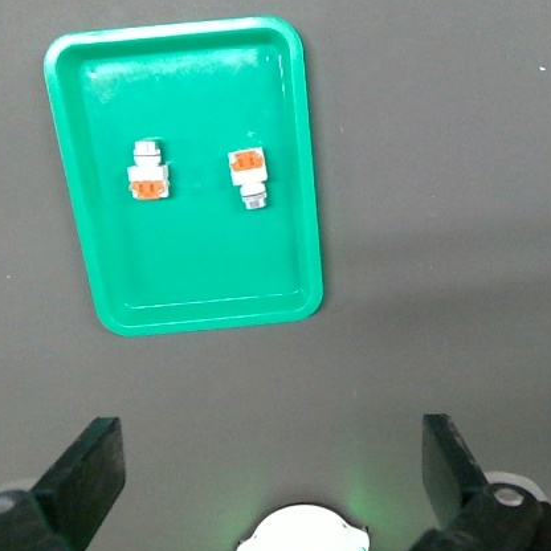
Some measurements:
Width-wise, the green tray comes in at 26.3 cm.
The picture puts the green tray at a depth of 60.8 cm.
